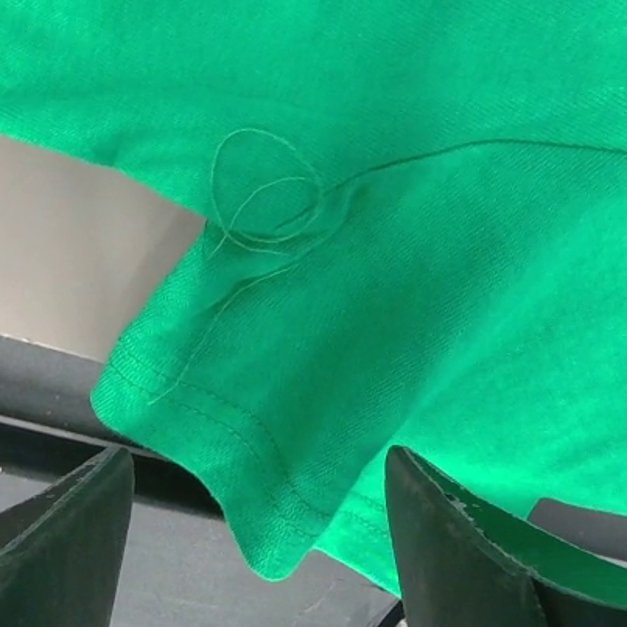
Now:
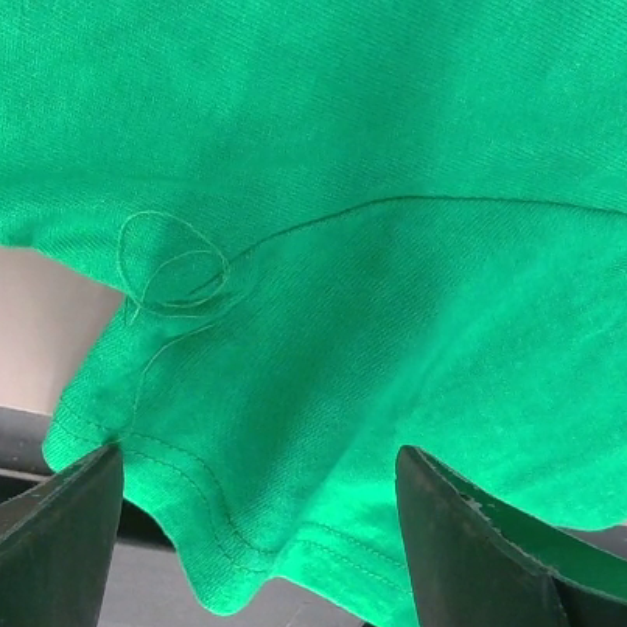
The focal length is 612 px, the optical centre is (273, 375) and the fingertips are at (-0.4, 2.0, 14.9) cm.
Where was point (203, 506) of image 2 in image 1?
[256, 466]
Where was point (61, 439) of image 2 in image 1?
[114, 385]
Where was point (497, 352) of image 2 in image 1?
[570, 318]
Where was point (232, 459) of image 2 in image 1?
[293, 416]
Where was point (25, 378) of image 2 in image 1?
[82, 316]
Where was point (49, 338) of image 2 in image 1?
[114, 271]
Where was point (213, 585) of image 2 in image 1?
[266, 547]
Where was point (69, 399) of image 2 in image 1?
[128, 340]
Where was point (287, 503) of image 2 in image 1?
[352, 461]
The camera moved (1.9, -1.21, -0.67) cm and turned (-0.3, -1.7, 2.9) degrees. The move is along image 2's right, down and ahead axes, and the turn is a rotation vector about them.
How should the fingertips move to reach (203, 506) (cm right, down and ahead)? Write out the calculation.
Match in image 1: (256, 466)
Lens distortion: small
With the camera's turn undone = (256, 466) rotated by (0.3, 1.7, -2.9) degrees = (279, 463)
Parallax in x = 279 − 203 = 76 px
Pixels from centre = 279 − 273 = 6 px
Depth = (focal length × move right − pixels from centre × move ahead) / parallax = (612 × 1.9 − 6 × (-0.67)) / 76 = (1162.8 − (-4.02)) / 76 = 1166.82 / 76 = 15.4 cm
Right of the camera = (x − centre x) × depth / focal length = (203 − 273) × 15.4 / 612 = -1.8 cm
Down from the camera = (y − centre y) × depth / focal length = (506 − 375) × 15.4 / 612 = 3.3 cm
From the fingertips = (right, down, depth) − fingertips = (-1.8, 3.3, 15.4) − (-0.4, 2.0, 14.9) = (-1.4, 1.3, 0.5) cm
Between the fingers? maybe
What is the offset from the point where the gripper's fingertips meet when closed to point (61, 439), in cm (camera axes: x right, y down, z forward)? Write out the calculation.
Match in image 1: (114, 385)
Lens distortion: small
With the camera's turn undone = (114, 385) rotated by (0.3, 1.7, -2.9) degrees = (134, 389)
Parallax in x = 134 − 61 = 73 px
Pixels from centre = 134 − 273 = -139 px
Depth = (focal length × move right − pixels from centre × move ahead) / parallax = (612 × 1.9 − (-139) × (-0.67)) / 73 = (1162.8 − 93.13) / 73 = 1069.67 / 73 = 14.7 cm
Right of the camera = (x − centre x) × depth / focal length = (61 − 273) × 14.7 / 612 = -5.1 cm
Down from the camera = (y − centre y) × depth / focal length = (439 − 375) × 14.7 / 612 = 1.5 cm
From the fingertips = (right, down, depth) − fingertips = (-5.1, 1.5, 14.7) − (-0.4, 2.0, 14.9) = (-4.7, -0.5, -0.2) cm
Between the fingers? maybe
